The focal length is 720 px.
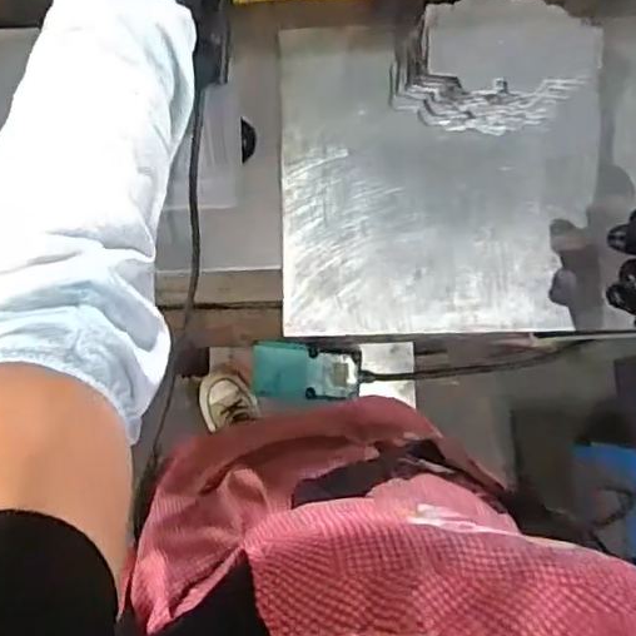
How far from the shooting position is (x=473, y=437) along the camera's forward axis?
1454mm

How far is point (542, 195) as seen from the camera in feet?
1.98

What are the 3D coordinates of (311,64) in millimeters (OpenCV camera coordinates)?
(-9, -216, 605)

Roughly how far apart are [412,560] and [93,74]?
248 mm

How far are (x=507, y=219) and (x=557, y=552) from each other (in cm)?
35.8

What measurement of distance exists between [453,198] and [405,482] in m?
0.24

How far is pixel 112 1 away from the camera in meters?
0.33

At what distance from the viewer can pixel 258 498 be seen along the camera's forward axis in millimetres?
491

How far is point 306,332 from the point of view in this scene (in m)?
0.59

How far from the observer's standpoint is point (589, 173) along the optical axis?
0.60m

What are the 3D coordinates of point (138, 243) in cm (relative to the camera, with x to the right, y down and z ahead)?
(-8.6, -3.5, 33.1)

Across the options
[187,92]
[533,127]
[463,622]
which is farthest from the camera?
[533,127]

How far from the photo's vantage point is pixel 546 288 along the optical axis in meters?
0.60

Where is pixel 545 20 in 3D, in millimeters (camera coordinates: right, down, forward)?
(172, -231, 568)

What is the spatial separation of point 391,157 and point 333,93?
73 mm

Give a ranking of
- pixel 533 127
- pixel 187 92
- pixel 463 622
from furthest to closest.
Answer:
pixel 533 127 > pixel 187 92 > pixel 463 622

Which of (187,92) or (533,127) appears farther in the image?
(533,127)

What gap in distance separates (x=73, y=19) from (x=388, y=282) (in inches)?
13.47

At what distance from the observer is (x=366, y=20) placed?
0.61m

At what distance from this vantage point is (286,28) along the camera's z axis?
23.80 inches

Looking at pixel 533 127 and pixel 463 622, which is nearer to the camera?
pixel 463 622

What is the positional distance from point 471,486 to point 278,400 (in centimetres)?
81.2
